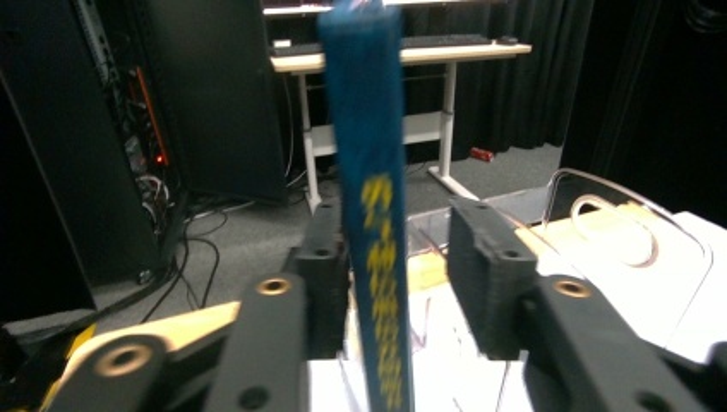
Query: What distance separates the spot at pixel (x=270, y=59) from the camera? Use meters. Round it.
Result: 1.37 meters
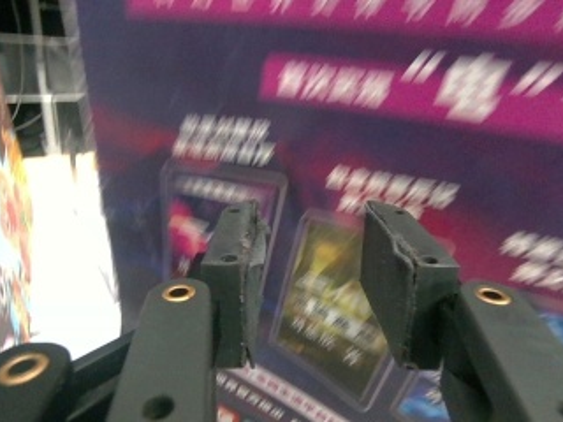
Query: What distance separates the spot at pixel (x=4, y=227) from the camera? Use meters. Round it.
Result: 0.19 meters
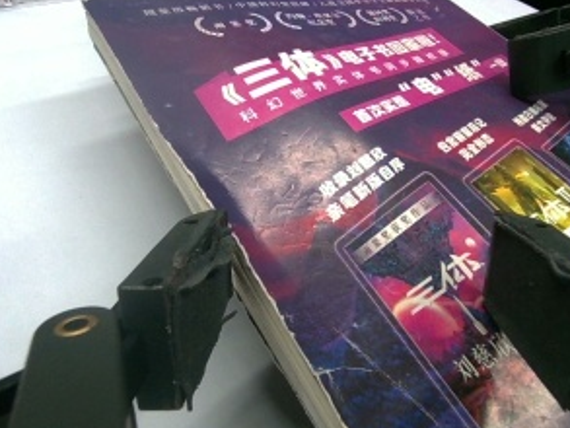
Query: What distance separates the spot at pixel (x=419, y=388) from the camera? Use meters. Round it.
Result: 0.08 meters
